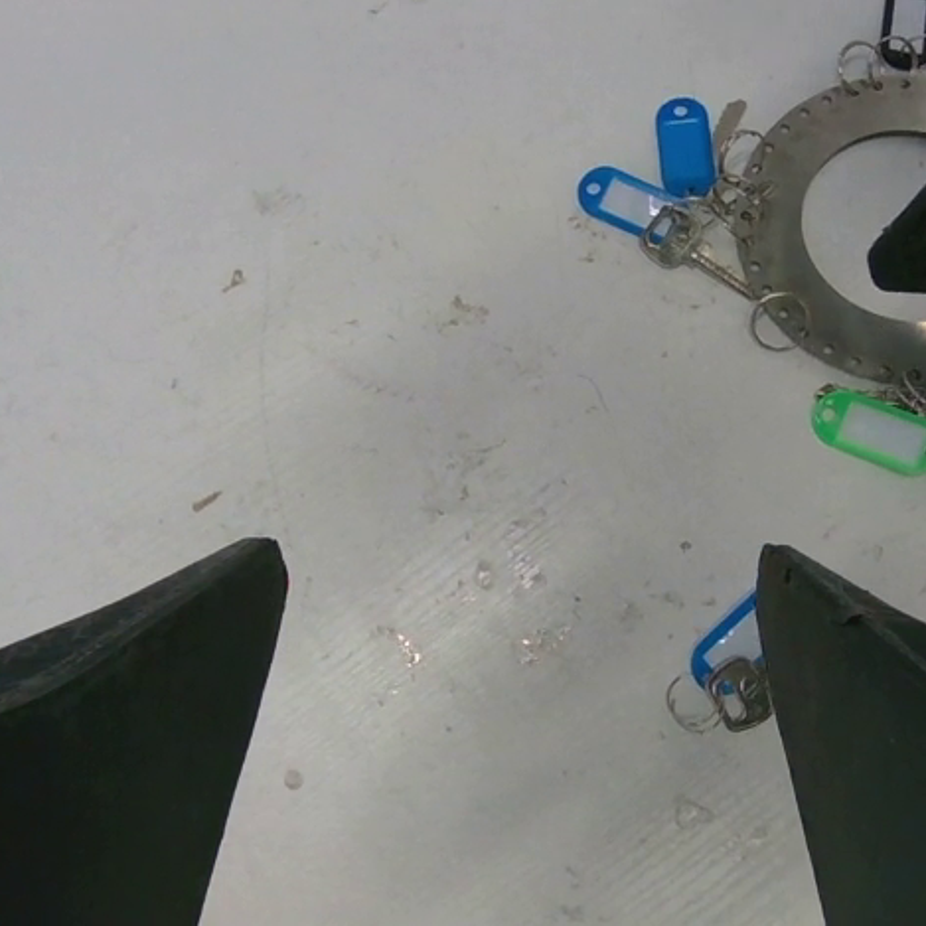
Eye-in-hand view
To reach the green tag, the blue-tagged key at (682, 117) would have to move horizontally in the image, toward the right.
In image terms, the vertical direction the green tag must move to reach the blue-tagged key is up.
